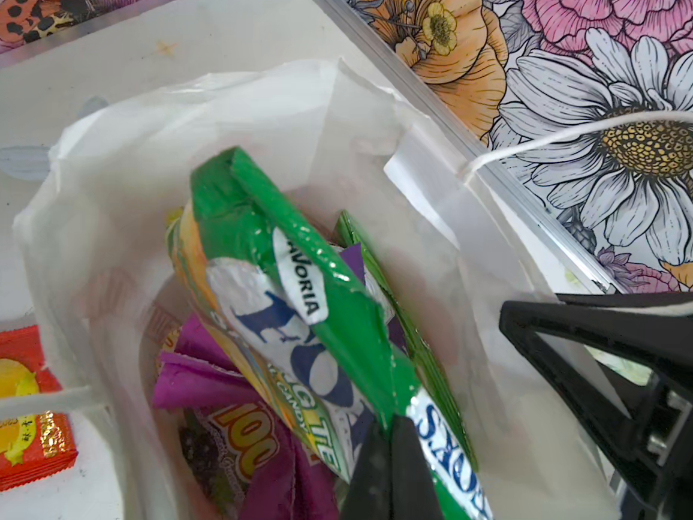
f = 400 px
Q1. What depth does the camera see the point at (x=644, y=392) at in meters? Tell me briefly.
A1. Its depth is about 0.143 m.

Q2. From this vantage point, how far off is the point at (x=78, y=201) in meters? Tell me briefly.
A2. It's 0.163 m away.

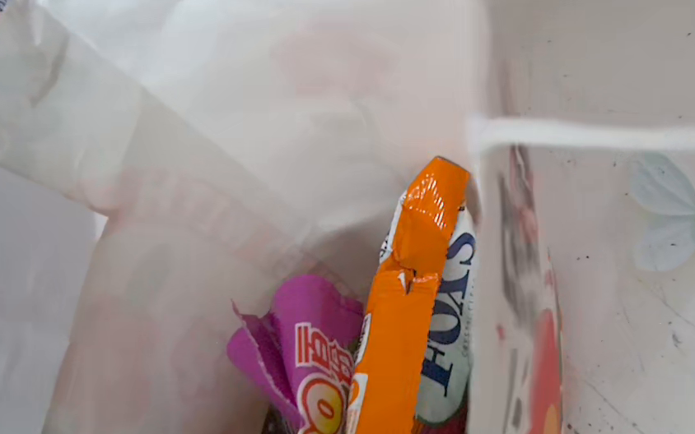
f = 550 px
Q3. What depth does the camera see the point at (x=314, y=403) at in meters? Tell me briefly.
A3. Its depth is about 0.201 m.

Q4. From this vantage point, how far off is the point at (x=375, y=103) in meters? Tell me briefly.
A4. It's 0.202 m away.

